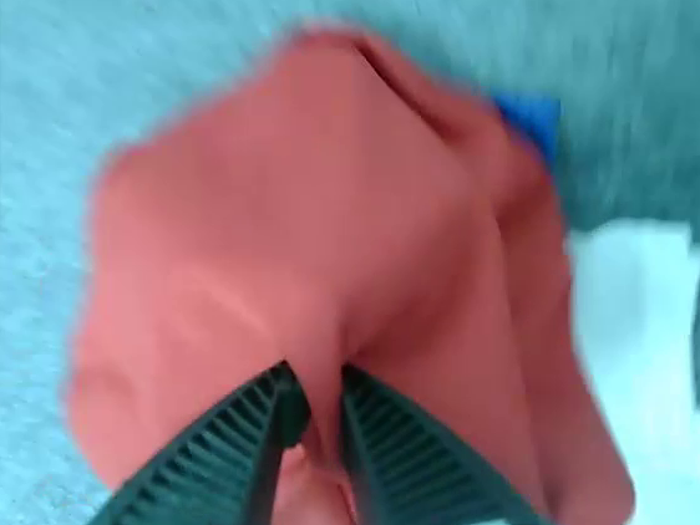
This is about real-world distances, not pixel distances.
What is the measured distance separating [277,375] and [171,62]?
227mm

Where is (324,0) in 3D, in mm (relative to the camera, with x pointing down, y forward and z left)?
(-121, 263, 12)

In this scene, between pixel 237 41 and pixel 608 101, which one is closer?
pixel 608 101

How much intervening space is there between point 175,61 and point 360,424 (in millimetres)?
249

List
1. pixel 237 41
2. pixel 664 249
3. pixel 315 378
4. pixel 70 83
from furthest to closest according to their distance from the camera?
pixel 70 83 → pixel 237 41 → pixel 664 249 → pixel 315 378

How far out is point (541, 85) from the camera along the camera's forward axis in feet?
0.76

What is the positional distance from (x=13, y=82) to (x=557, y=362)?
33.7cm

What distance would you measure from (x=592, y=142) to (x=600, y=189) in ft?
0.06

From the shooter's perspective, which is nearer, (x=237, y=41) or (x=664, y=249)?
(x=664, y=249)

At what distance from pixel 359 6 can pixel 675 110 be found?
13.9 centimetres

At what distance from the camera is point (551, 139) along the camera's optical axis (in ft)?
0.69

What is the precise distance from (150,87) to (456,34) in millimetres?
161

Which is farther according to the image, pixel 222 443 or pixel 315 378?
pixel 315 378

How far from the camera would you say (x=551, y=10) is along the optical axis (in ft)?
0.75

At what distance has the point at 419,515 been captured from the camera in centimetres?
8.3

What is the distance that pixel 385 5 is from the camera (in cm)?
25.3

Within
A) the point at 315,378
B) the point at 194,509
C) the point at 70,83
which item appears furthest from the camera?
the point at 70,83

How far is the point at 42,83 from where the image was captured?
1.069 feet

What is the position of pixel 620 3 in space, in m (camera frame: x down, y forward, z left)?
(-0.100, 0.220, -0.104)

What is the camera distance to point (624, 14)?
0.721 ft

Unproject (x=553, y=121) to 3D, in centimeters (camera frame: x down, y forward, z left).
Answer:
(-5.2, 21.0, -7.5)

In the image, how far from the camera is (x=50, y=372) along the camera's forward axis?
1.071 ft

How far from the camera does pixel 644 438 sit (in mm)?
205
